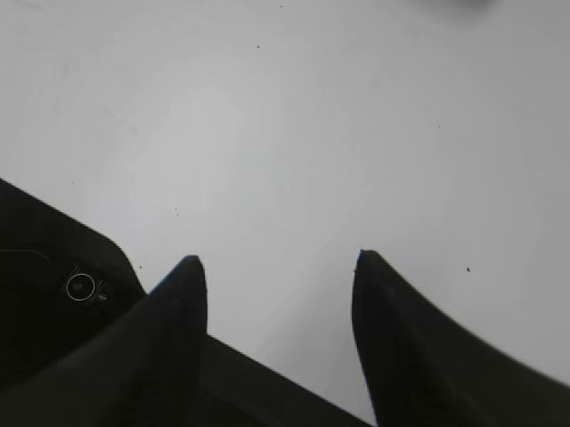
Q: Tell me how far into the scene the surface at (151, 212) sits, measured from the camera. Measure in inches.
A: 12.4
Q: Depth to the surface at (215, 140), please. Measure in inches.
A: 12.9
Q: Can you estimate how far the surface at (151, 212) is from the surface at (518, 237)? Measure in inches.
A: 11.1
